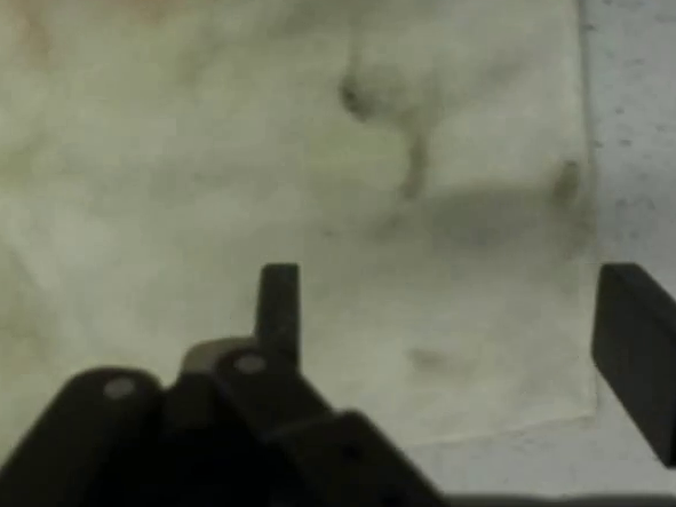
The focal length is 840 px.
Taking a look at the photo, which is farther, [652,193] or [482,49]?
[652,193]

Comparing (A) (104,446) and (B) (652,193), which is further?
(B) (652,193)

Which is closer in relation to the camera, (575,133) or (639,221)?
(575,133)

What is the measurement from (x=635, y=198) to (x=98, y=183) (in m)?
0.152

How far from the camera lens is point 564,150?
0.231 metres

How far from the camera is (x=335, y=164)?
228mm

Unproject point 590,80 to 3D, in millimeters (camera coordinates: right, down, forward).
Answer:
(66, -45, 222)

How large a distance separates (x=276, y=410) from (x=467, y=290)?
0.150m

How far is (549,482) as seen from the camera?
12.32 inches

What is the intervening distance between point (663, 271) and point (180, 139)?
15.0cm

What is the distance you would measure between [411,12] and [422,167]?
0.145 ft

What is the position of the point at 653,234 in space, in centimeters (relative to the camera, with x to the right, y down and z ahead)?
(9.2, -0.6, 25.1)

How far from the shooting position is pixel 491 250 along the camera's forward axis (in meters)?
0.248

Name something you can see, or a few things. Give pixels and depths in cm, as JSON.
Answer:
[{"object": "cloth", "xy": [104, 153], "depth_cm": 22.4}]

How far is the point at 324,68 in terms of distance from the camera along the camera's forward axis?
0.212m

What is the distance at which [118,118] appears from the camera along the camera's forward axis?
218 mm

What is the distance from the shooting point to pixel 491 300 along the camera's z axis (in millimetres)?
259

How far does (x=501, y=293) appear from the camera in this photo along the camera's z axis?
25.8 cm
